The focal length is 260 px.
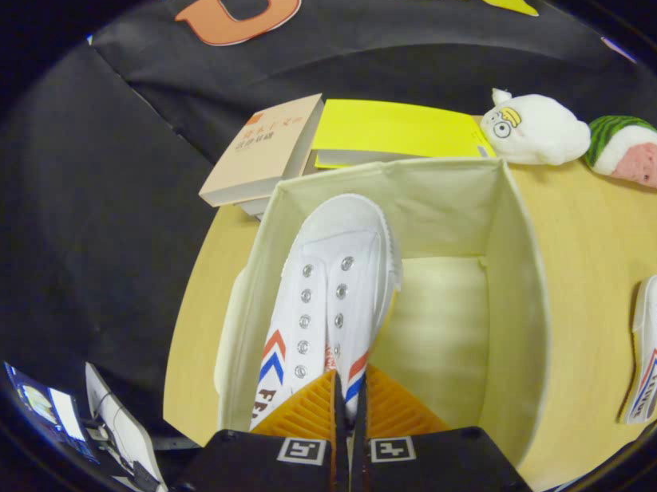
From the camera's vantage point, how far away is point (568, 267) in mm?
153

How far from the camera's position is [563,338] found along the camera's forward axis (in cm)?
12.1

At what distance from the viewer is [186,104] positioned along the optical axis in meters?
0.57

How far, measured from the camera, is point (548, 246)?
0.17m
